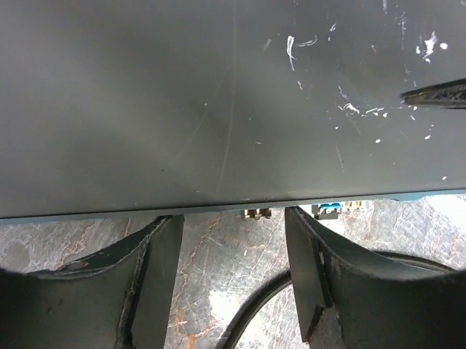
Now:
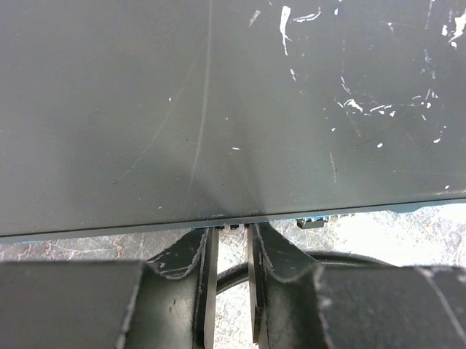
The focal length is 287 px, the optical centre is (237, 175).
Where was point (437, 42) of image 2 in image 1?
[414, 59]
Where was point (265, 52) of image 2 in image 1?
[277, 69]
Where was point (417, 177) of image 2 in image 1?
[415, 168]
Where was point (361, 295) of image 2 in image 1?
on the gripper
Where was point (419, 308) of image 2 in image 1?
on the gripper
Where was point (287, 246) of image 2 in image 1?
on the gripper
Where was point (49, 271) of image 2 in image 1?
on the gripper
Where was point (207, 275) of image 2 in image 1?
on the gripper
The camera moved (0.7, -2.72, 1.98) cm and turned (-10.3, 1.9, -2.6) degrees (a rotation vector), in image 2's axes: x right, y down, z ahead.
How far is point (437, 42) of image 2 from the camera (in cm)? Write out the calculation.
Match in image 1: (414, 59)
Lens distortion: small
Without the rotation = (414, 59) rotated by (10.3, -1.9, 2.6) degrees = (423, 6)
Parallax in y = 6 − 42 = -36 px
Pixels from centre = 6 − 175 = -169 px
Depth = (focal length × move down − pixels from centre × move ahead) / parallax = (287 × (-2.72) − (-169) × 1.98) / (-36) = (-780.64 − (-334.62)) / (-36) = -446.02 / (-36) = 12.4 cm
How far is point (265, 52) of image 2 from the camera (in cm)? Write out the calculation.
Match in image 1: (277, 69)
Lens distortion: small
Without the rotation = (277, 69) rotated by (10.3, -1.9, 2.6) degrees = (277, 8)
Parallax in y = 8 − 52 = -44 px
Pixels from centre = 8 − 175 = -167 px
Depth = (focal length × move down − pixels from centre × move ahead) / parallax = (287 × (-2.72) − (-167) × 1.98) / (-44) = (-780.64 − (-330.66)) / (-44) = -449.98 / (-44) = 10.2 cm
